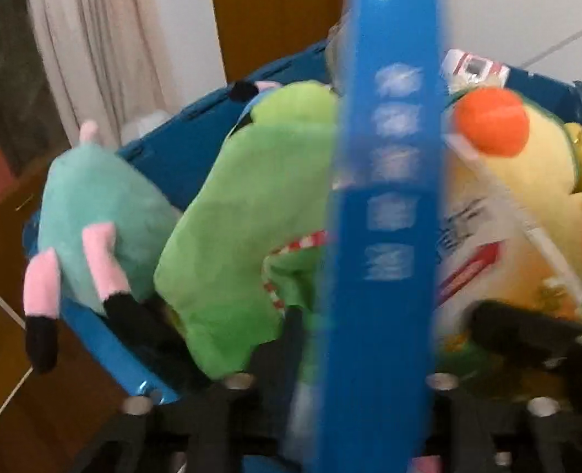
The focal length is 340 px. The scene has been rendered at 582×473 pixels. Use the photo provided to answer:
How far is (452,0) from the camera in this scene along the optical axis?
1.585 ft

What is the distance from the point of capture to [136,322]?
0.143 meters

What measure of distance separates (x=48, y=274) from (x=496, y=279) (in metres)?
0.206

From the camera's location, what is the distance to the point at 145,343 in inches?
5.73

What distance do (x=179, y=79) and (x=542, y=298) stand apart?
1304 millimetres

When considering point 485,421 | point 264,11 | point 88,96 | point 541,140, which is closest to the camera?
point 485,421

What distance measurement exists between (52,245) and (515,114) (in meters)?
0.257

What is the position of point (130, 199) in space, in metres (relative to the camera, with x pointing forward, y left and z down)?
(0.176, 0.092, -0.020)

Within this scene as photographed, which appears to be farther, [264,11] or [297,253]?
[264,11]

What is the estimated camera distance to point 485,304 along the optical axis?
10.2 cm

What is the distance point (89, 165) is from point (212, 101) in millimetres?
197

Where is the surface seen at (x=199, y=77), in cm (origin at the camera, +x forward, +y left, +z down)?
(106.5, 33.7, -55.0)

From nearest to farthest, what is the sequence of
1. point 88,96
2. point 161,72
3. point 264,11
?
point 264,11
point 88,96
point 161,72

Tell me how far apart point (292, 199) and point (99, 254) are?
0.330 feet

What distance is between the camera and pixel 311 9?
0.530m

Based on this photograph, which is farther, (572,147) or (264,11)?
(264,11)

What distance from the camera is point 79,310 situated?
16.5 cm

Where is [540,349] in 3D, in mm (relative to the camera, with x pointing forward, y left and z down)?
(76, -72, 34)

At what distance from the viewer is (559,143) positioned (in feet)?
0.476

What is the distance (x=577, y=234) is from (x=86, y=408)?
64.68 inches

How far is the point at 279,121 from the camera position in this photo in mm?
147

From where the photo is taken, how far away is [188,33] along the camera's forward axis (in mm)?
956

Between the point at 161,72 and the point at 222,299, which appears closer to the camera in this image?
the point at 222,299
